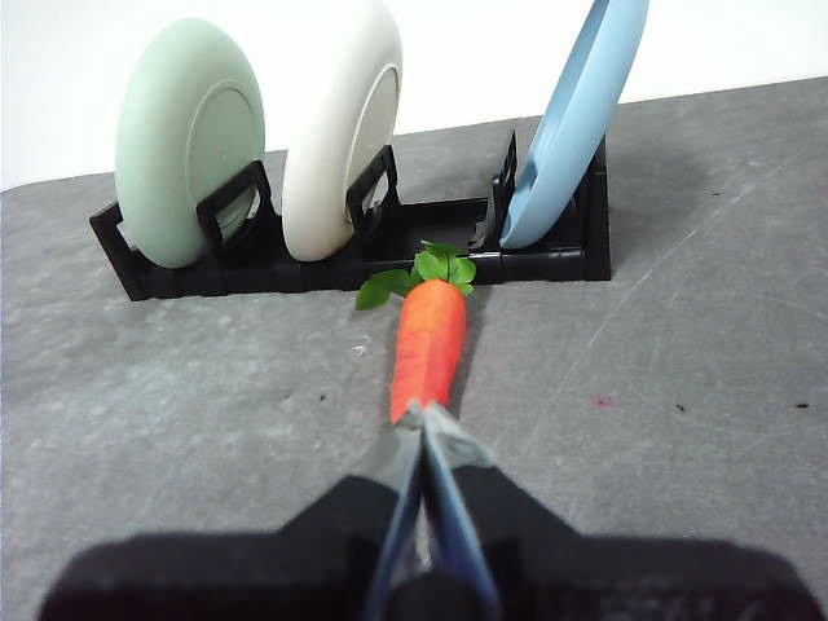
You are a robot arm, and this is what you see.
If the plate at pixel (190, 123) were pushed to the left in the image, would it end up nearer the photo's centre?
=> no
Which vertical edge of the frame is not the closest one to the plate at pixel (190, 123), right or left?
=> right
